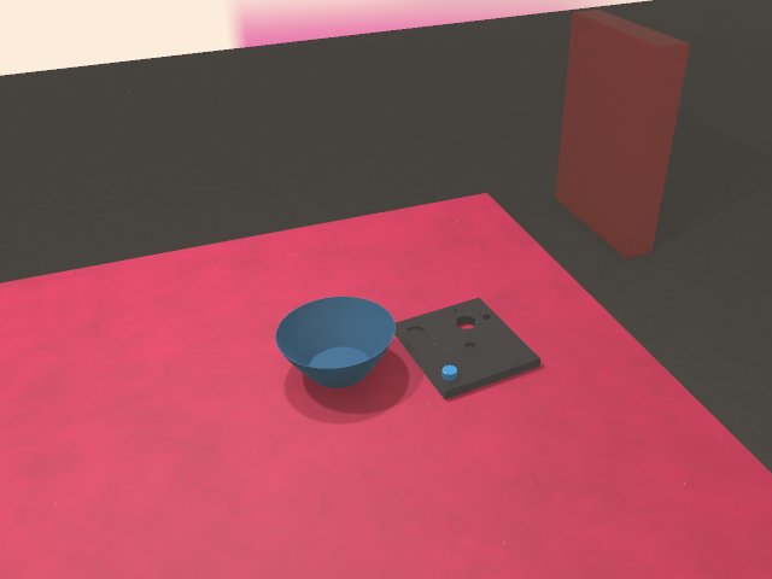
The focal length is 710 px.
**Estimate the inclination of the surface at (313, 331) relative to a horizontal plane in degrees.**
59

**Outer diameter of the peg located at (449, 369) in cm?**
1.6

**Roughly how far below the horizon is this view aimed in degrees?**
34

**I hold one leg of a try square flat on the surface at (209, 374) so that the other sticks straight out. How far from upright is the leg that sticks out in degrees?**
0

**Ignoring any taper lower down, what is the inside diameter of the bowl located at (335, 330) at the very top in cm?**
12.9

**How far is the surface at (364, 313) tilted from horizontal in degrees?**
62

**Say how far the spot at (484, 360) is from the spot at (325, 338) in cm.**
18.7

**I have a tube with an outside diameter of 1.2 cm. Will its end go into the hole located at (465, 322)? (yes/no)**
yes

